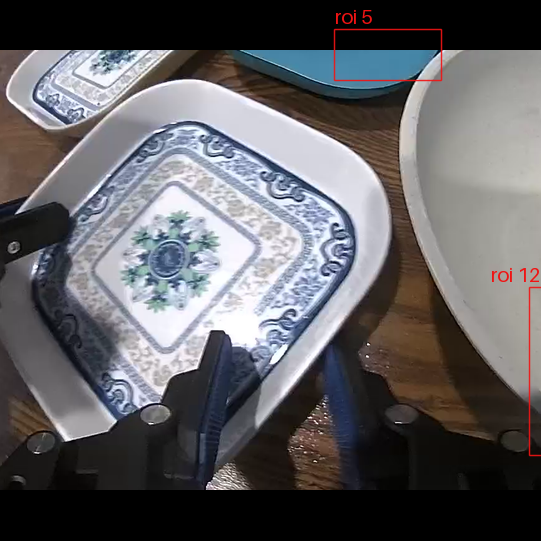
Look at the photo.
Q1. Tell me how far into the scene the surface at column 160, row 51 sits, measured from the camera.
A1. 210 millimetres

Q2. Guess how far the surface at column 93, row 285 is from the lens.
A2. 155 millimetres

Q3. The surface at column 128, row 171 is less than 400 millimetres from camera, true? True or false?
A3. true

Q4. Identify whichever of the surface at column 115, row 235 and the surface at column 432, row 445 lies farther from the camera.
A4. the surface at column 115, row 235

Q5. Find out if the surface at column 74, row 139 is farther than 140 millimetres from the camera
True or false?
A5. true

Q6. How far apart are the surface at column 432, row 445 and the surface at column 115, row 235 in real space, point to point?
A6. 148 millimetres

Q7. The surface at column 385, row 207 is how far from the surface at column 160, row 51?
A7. 179 millimetres

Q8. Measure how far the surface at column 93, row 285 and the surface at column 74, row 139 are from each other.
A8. 102 millimetres

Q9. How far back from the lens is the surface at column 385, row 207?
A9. 130 millimetres

